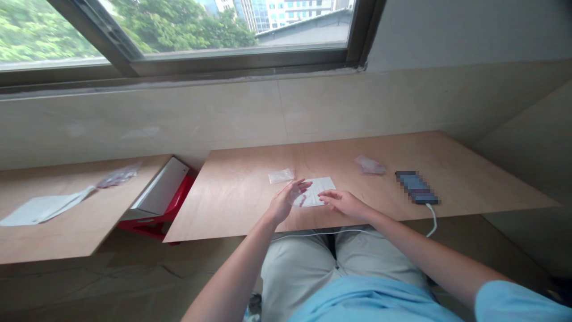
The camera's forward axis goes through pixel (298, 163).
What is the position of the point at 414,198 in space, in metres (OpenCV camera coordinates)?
(0.377, 0.151, 0.473)

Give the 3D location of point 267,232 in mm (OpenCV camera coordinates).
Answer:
(-70, 211, 334)

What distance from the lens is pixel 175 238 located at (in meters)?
0.428

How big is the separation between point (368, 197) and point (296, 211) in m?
0.252

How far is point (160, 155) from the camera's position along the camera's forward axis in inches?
29.98

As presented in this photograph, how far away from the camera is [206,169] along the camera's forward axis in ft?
2.112

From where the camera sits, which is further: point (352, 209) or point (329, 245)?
point (329, 245)

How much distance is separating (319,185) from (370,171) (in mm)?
215

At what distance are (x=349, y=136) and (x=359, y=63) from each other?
0.374 metres

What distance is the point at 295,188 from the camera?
1.365ft

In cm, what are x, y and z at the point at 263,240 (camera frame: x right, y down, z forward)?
(-7.7, 22.9, 32.6)

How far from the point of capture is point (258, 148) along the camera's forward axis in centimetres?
76.3

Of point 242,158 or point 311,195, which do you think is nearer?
point 311,195

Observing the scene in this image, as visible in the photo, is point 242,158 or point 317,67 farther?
point 242,158

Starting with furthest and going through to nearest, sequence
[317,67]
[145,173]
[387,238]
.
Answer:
[145,173] → [317,67] → [387,238]

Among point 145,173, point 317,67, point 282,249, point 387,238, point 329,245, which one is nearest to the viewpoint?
point 387,238

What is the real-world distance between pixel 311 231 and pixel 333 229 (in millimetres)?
117

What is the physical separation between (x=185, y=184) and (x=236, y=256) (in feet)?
2.189

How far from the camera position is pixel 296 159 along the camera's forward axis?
66.9 cm

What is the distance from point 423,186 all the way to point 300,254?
1.630ft

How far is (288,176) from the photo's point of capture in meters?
0.575

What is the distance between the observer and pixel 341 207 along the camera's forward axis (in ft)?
1.193

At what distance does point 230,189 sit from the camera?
0.564 metres
